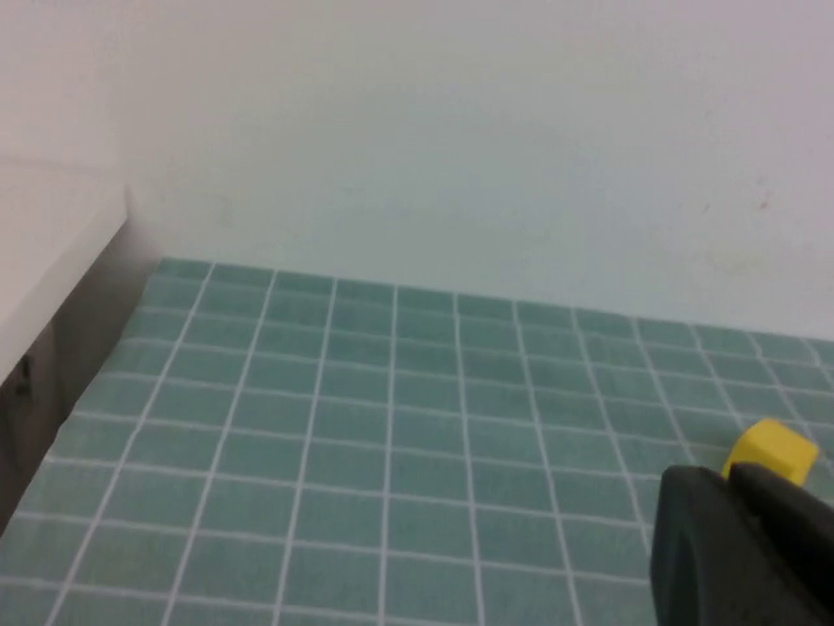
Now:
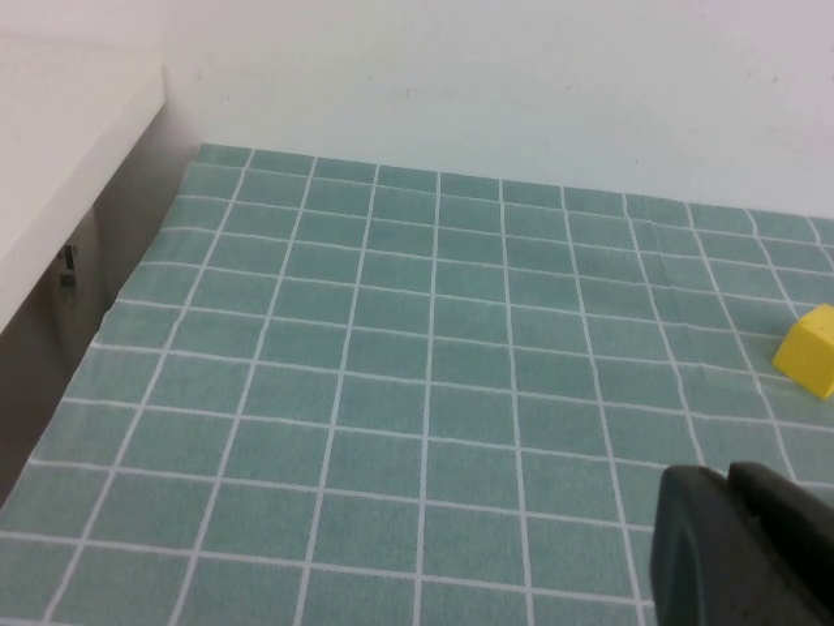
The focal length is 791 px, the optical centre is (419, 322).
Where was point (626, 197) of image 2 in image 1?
[575, 311]
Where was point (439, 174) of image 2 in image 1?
[396, 287]
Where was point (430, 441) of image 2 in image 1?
[389, 555]
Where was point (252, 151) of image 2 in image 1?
[212, 265]
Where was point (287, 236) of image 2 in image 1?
[246, 348]
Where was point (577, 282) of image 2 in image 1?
[531, 393]
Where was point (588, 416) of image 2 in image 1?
[545, 529]
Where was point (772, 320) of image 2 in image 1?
[719, 431]
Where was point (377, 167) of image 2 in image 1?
[335, 280]
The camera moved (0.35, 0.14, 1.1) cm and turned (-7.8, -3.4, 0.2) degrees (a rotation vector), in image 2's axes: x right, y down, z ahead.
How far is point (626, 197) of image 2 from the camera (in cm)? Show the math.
Same point in image 1: (575, 311)
Lens distortion: small
Without the rotation = (575, 311) rotated by (7.8, 3.4, -0.2) degrees = (626, 201)
Shift in y = 201 - 197 = 4 px, too small to triangulate
Depth ≈ 64.0 cm
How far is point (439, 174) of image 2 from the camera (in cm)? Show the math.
Same point in image 1: (396, 287)
Lens distortion: small
Without the rotation = (396, 287) rotated by (7.8, 3.4, -0.2) degrees = (443, 178)
Shift in x = 443 - 439 = 4 px, too small to triangulate
Depth ≈ 63.6 cm
